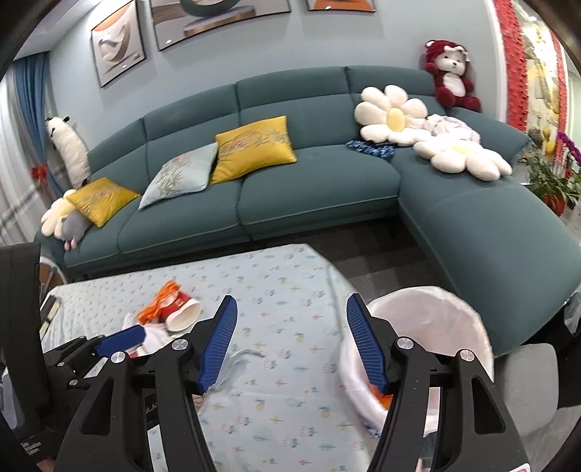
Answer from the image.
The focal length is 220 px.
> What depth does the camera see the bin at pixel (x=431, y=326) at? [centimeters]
37.2
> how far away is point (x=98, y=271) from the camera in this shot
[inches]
39.7
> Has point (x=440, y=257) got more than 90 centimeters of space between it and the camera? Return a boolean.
false
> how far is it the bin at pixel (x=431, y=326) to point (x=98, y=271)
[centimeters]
161.4
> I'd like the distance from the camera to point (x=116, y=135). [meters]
1.176
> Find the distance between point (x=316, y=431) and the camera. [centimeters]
23.5
